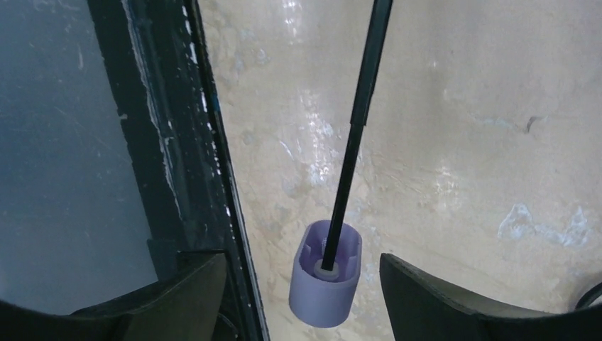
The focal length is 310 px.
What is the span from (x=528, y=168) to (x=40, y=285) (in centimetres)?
65.0

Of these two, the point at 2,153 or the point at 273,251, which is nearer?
the point at 273,251

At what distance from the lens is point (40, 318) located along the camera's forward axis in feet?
0.141

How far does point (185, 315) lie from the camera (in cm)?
9.4

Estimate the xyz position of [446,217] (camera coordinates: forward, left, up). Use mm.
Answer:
(257, -117, -36)

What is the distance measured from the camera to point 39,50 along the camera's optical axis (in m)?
0.342

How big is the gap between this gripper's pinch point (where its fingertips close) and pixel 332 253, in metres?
0.015

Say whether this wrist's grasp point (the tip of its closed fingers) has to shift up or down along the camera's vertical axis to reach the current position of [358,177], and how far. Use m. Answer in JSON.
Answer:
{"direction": "up", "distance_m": 0.034}

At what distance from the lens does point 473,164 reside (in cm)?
23.9

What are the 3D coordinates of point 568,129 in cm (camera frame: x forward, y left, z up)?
(21.3, -18.4, 3.1)

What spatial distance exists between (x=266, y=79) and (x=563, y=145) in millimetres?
235

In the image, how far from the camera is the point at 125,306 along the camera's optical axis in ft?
0.242

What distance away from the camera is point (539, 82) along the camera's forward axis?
0.694 ft

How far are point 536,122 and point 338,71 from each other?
15.0 centimetres

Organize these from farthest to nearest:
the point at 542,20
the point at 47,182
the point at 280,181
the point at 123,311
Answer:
1. the point at 47,182
2. the point at 280,181
3. the point at 542,20
4. the point at 123,311

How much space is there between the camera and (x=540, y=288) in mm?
247

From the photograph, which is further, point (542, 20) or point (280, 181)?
point (280, 181)

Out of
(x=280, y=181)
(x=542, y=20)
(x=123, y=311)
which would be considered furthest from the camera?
(x=280, y=181)

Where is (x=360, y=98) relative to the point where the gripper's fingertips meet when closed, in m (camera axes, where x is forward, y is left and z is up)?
(-0.027, -0.023, 0.065)

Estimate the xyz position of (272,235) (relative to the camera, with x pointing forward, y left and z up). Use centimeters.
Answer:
(31.9, 3.5, -6.3)

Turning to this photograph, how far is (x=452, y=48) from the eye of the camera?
223 millimetres

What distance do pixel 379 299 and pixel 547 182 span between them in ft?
0.570

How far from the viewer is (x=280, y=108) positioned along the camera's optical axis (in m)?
0.279

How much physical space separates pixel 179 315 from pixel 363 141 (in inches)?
8.05

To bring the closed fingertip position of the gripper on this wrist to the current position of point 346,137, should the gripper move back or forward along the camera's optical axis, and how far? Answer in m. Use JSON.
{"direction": "forward", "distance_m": 0.120}

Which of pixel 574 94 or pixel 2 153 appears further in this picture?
pixel 2 153

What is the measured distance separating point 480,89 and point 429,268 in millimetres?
155
